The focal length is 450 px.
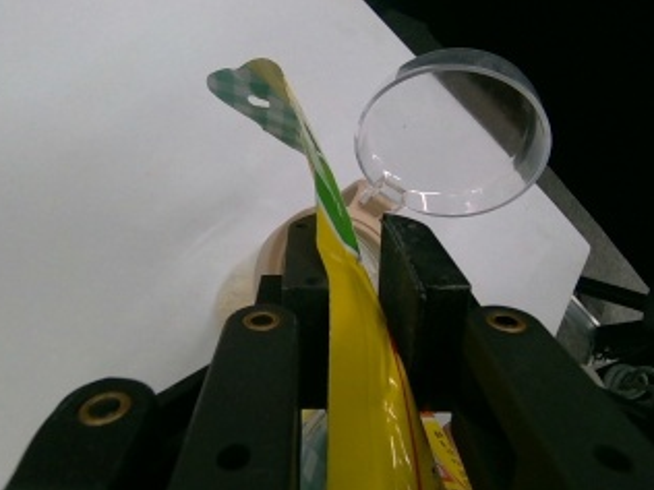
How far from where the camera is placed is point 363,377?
0.256ft

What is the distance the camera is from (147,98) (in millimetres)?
294

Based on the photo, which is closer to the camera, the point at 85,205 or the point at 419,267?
the point at 419,267

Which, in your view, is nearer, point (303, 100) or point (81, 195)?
point (81, 195)

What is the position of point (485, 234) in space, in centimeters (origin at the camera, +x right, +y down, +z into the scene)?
(13.8, -0.9, 39.8)

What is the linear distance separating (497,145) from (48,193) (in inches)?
9.43

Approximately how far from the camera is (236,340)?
0.07 metres

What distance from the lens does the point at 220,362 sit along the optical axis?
0.216 feet

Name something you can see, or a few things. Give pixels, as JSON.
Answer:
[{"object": "clear round dish", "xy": [452, 131]}]

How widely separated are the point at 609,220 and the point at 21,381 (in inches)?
58.66

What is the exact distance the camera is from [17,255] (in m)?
0.23

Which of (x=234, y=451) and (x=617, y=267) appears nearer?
(x=234, y=451)

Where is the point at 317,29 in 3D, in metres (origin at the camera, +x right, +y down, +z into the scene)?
(-0.008, -0.183, 0.382)

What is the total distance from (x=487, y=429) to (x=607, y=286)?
4.807ft

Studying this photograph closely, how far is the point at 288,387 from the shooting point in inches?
2.43

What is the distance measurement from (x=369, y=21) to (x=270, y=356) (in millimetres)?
415

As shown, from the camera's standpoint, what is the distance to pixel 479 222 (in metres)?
0.40

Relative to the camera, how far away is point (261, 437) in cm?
5.4
